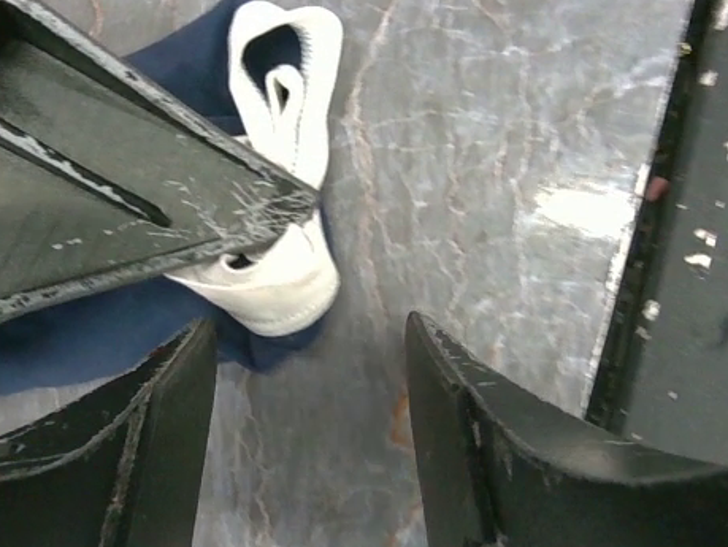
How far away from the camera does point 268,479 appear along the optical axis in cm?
16.3

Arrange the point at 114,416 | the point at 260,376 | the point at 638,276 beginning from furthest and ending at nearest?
the point at 260,376
the point at 638,276
the point at 114,416

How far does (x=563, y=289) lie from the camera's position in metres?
0.148

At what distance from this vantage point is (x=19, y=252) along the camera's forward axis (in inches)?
4.62

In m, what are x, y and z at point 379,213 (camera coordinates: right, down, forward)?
(0.004, -0.016, 0.161)

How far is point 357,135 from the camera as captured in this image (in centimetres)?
16.4

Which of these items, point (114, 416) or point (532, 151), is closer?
point (114, 416)

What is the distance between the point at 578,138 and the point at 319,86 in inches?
2.48

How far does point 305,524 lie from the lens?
16.0cm

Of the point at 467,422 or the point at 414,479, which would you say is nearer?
the point at 467,422

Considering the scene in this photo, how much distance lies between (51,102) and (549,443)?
0.110m

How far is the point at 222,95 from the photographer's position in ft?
0.536

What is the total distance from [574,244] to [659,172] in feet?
0.080

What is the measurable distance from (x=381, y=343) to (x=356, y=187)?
0.134 ft

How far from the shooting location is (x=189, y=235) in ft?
0.425

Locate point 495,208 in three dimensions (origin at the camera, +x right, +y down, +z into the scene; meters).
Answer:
(0.032, -0.016, 0.154)

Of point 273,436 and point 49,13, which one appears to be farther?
point 273,436

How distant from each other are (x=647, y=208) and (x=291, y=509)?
114mm

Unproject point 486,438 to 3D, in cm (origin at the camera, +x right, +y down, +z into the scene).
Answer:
(1.6, 2.1, 8.2)

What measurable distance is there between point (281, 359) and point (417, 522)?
5.2 cm

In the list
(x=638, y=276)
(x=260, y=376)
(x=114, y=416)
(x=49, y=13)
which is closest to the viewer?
(x=114, y=416)

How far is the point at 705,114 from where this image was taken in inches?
5.62

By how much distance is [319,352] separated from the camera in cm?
16.2
